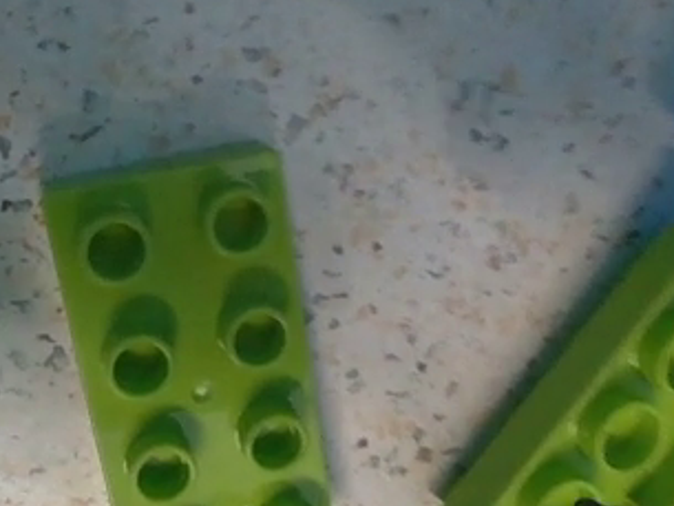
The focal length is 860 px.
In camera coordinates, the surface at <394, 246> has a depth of 133 millimetres.
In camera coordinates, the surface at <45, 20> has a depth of 108 millimetres.
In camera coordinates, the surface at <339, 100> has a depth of 124 millimetres.
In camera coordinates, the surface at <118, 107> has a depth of 114 millimetres.
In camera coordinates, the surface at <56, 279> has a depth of 117 millimetres.
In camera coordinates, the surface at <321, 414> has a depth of 137 millimetres.
